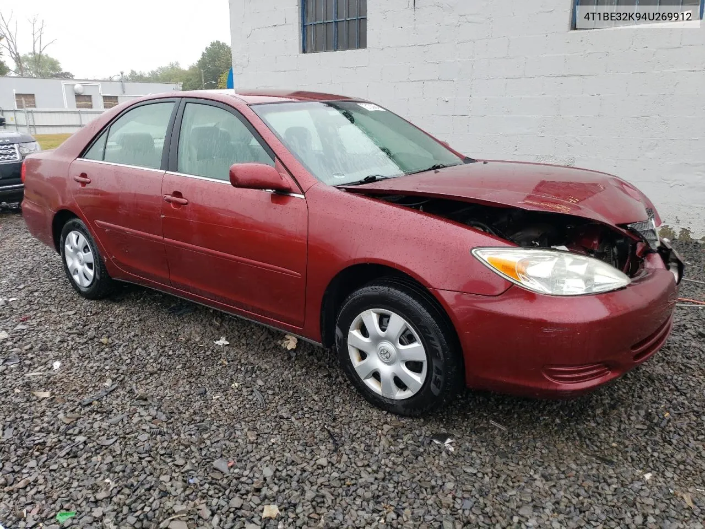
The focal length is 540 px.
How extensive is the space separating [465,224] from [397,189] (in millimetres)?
374

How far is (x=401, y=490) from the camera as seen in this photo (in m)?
2.25

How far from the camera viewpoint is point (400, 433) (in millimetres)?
2617

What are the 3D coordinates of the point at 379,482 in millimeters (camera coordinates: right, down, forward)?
(113, 923, 2295)

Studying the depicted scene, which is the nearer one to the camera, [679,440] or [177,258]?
[679,440]

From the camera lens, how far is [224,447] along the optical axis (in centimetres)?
253

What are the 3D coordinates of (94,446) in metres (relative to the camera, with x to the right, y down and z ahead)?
(-1.21, 0.85, 2.54)

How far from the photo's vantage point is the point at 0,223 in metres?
7.44

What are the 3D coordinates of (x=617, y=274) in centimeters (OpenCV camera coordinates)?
(117, 4, 238)

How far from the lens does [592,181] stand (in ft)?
10.0

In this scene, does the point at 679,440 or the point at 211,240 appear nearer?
the point at 679,440

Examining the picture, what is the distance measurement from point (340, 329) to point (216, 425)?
2.56 ft

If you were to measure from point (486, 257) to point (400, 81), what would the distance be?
16.4 ft

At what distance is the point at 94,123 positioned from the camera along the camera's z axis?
416cm

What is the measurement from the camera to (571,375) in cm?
229

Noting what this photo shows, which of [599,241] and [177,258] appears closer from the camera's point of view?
[599,241]

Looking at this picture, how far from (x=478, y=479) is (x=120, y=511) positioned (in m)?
1.47

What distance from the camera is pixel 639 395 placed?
9.41ft

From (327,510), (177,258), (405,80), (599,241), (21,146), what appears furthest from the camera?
(21,146)

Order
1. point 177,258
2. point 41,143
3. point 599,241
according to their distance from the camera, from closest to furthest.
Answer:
point 599,241
point 177,258
point 41,143

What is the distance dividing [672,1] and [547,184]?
3.80 metres

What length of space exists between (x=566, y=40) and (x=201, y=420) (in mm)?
5188

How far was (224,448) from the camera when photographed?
2.52 meters
